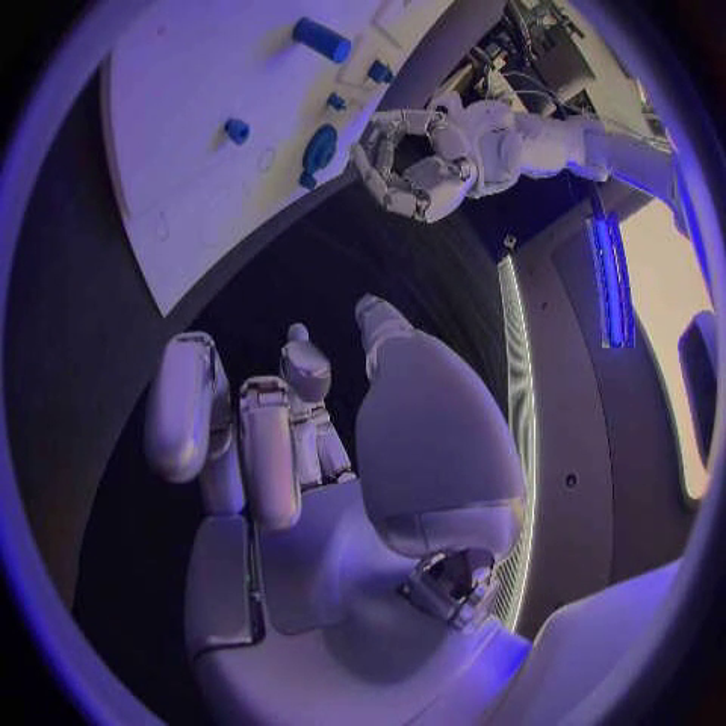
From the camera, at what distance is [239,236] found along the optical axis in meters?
0.212

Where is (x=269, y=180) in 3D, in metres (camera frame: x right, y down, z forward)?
(-0.101, -0.169, 0.188)

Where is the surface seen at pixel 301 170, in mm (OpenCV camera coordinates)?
(-77, -214, 230)

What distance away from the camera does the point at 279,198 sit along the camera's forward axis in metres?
0.235

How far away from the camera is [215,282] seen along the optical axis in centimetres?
24.9

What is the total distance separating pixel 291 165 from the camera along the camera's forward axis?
0.201 m

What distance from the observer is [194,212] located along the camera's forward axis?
0.120 m

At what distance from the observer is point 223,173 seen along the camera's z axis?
12.1 cm

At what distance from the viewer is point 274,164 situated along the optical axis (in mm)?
172

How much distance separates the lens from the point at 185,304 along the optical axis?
209 mm

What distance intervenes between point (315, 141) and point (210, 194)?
0.146 metres

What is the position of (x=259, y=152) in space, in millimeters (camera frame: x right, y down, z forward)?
(-92, -159, 140)

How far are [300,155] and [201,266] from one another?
161mm

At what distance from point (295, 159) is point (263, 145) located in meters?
0.073

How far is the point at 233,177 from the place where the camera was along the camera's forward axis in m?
0.136
